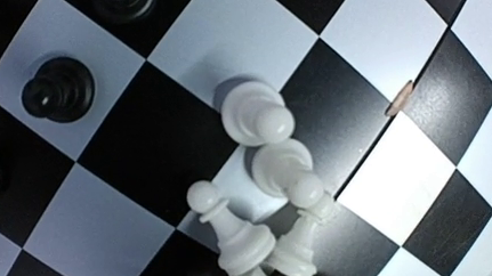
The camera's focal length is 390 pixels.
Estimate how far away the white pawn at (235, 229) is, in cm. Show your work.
Actual size ≈ 2.2 cm
Edge pixels: (213, 184), (254, 266)
Size in the image = √((254 − 213)² + (266 − 184)²) = 92 px
Depth = focal length × actual size ÷ size in the image = 390 × 2.2 ÷ 92 = 9.3 cm
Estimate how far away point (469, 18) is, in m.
0.105
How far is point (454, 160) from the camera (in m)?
0.112
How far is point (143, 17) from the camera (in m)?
0.089
